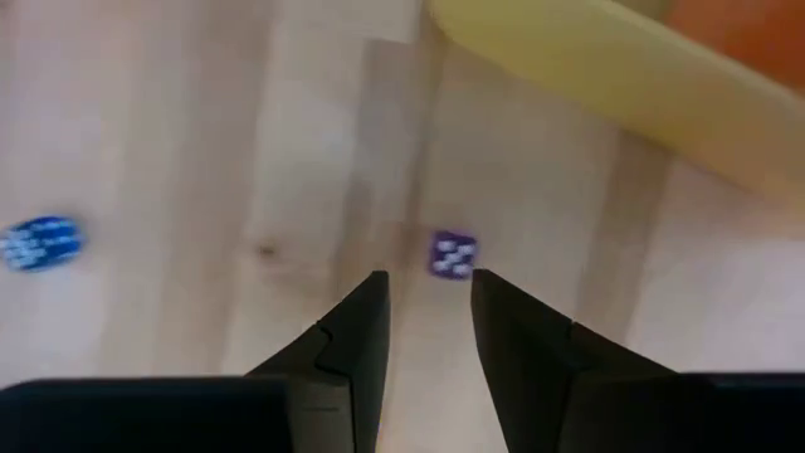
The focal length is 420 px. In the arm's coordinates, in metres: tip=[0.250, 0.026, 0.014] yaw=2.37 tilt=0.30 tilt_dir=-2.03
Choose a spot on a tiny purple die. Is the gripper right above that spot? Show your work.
Tiny purple die: at (452, 253)
Where the gripper would land: (439, 278)
Gap right in the picture ~ 0.004 m
Gap up in the picture ~ 0.008 m
Picture right, in the arm's axes = (cos(yaw), sin(yaw)) = (cos(2.37), sin(2.37)) = (-0.717, 0.697)
Picture up, in the arm's axes = (-sin(yaw), cos(yaw)) = (-0.697, -0.717)
Move = gap right * picture right + gap up * picture up = 0.004 * (-0.717, 0.697) + 0.008 * (-0.697, -0.717) = (-0.008, -0.003) m
Goal = tip + move = (0.250, 0.026) + (-0.008, -0.003) = (0.242, 0.023) m
Distance to move = sqrt((-0.008)**2 + (-0.003)**2) = 0.009 m
Lined up (within 0.02 m)? 0.009 < 0.02, so yes
